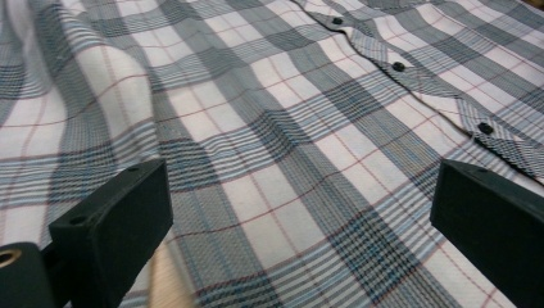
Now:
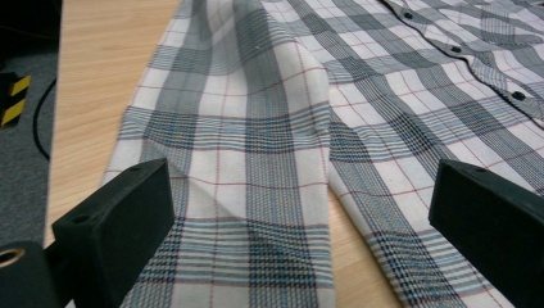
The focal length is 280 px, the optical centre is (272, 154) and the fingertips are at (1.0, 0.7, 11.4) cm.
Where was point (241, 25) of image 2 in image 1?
[39, 28]
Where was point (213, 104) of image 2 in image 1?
[13, 141]
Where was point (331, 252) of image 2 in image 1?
out of view
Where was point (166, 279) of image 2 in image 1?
out of view
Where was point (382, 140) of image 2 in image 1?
[237, 151]
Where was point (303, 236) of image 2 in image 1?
out of view
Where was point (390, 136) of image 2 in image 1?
[249, 143]
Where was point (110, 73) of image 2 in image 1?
out of view
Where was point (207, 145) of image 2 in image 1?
out of view
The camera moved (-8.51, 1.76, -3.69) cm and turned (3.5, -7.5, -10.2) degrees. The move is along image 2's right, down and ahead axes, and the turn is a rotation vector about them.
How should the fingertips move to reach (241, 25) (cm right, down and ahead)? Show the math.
Match in image 1: (39, 28)
Lens distortion: small
Corrected for the turn = (39, 28) rotated by (-3.5, 7.5, 10.2) degrees = (121, 26)
Parallax in x = 121 - 241 = -120 px
Pixels from centre = 121 - 272 = -151 px
Depth = (focal length * move right - pixels from centre * move ahead) / parallax = (280 * (-8.51) - (-151) * (-3.69)) / (-120) = (-2382.8 - 557.19) / (-120) = -2939.99 / (-120) = 24.5 cm
Right of the camera = (x - centre x) * depth / focal length = (241 - 272) * 24.5 / 280 = -2.7 cm
Down from the camera = (y - centre y) * depth / focal length = (25 - 154) * 24.5 / 280 = -11.3 cm
Offset = (right, down, depth) - fingertips = (-2.7, -11.3, 24.5) - (1.0, 0.7, 11.4) = (-3.7, -12.0, 13.1) cm
Between the fingers? no
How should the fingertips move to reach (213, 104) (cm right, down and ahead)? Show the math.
Match in image 1: (13, 141)
Lens distortion: small
Corrected for the turn = (13, 141) rotated by (-3.5, 7.5, 10.2) degrees = (79, 121)
Parallax in x = 79 - 213 = -134 px
Pixels from centre = 79 - 272 = -193 px
Depth = (focal length * move right - pixels from centre * move ahead) / parallax = (280 * (-8.51) - (-193) * (-3.69)) / (-134) = (-2382.8 - 712.17) / (-134) = -3094.97 / (-134) = 23.1 cm
Right of the camera = (x - centre x) * depth / focal length = (213 - 272) * 23.1 / 280 = -4.9 cm
Down from the camera = (y - centre y) * depth / focal length = (104 - 154) * 23.1 / 280 = -4.1 cm
Offset = (right, down, depth) - fingertips = (-4.9, -4.1, 23.1) - (1.0, 0.7, 11.4) = (-5.9, -4.8, 11.7) cm
Between the fingers? no
